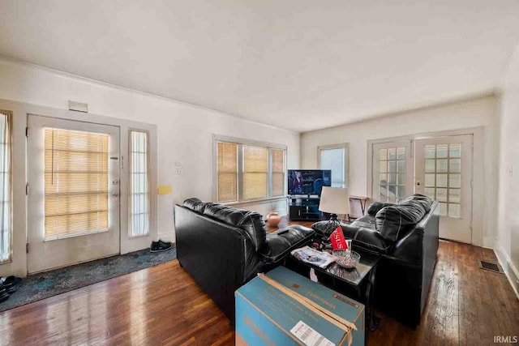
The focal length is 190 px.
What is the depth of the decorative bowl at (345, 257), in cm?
146.3
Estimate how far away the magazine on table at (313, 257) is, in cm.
151.8
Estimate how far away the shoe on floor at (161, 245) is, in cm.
303.9
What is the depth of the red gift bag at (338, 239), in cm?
153.0
